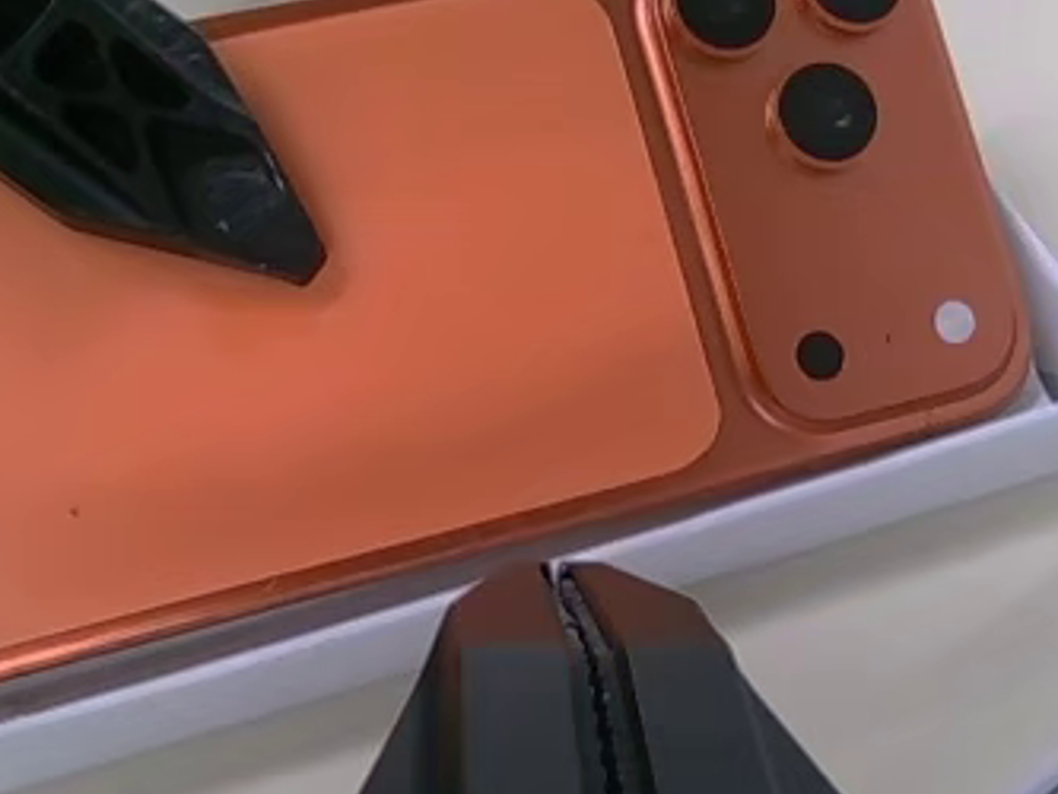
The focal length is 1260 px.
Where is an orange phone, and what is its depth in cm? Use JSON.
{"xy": [646, 195], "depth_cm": 17.2}
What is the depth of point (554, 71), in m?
0.17
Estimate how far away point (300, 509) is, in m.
0.16
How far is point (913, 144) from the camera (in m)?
0.18
